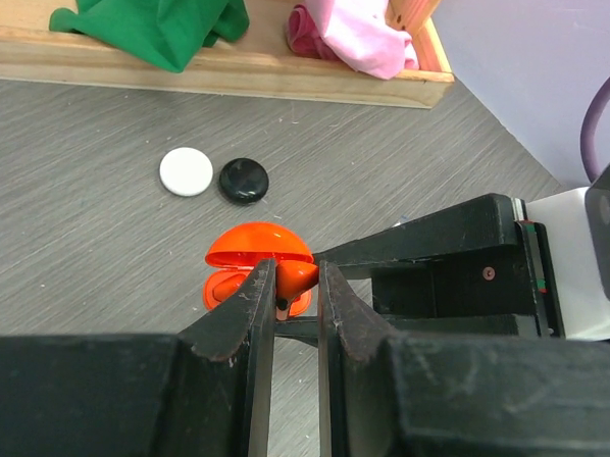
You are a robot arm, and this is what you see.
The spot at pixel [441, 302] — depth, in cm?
19.2

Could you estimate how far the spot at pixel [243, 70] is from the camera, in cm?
41.7

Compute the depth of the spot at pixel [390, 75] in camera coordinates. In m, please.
0.459

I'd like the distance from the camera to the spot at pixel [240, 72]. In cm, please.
41.8

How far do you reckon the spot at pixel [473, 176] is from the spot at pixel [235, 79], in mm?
323

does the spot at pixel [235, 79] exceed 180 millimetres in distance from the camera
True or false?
true

